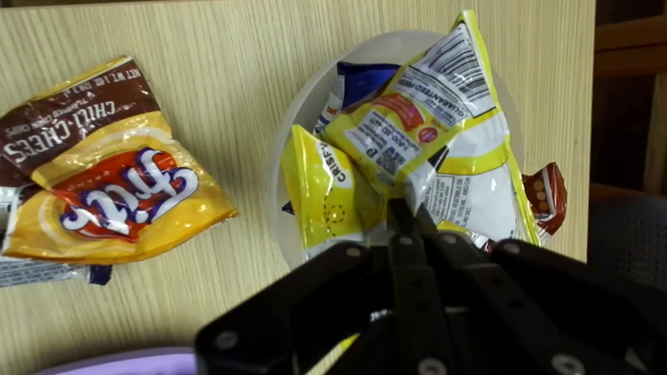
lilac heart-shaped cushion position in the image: Not in this picture.
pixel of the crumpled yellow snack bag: 398,137
